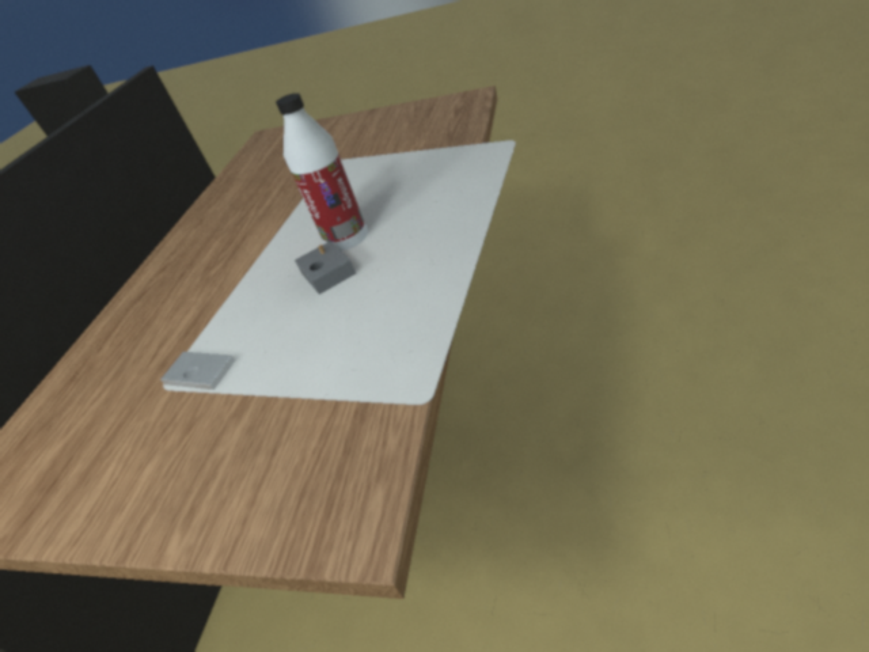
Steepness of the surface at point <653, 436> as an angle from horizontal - 0°
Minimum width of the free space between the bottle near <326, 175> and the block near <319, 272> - 0.7 centimetres
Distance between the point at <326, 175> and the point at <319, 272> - 11.9 centimetres
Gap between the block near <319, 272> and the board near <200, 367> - 12.7 centimetres
